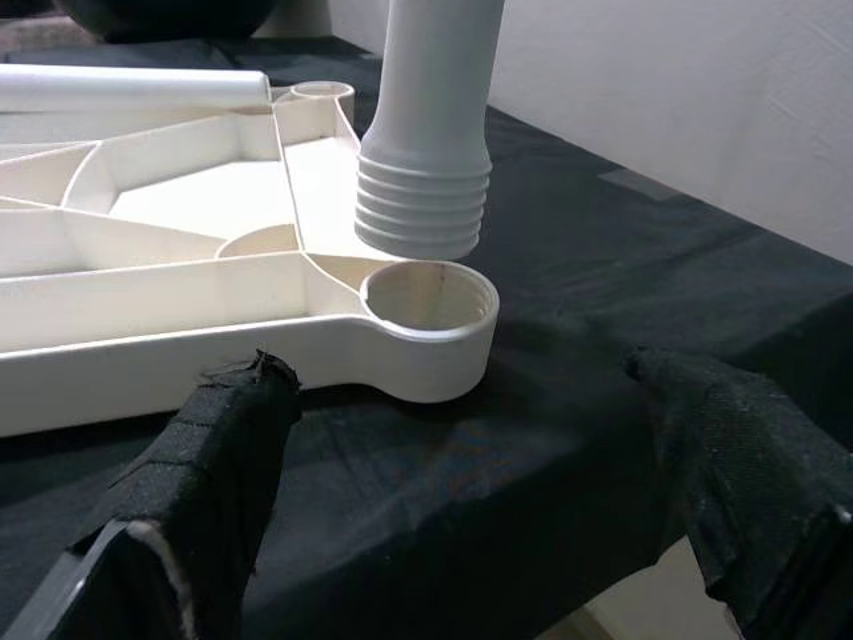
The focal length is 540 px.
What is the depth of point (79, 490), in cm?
16.3
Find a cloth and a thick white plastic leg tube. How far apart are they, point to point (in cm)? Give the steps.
Cloth: at (472, 516), depth ≈ 17.2 cm
Thick white plastic leg tube: at (424, 166), depth ≈ 17.4 cm
Offset across the image ≈ 11.4 cm
Depth offset = 17.4 - 17.2 = 0.2 cm
Straight-line distance = √(offset across the image² + depth offset²) = √(11.4² + 0.2²) = 11.4 cm
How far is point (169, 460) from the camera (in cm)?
6.6
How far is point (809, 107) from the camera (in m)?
0.365
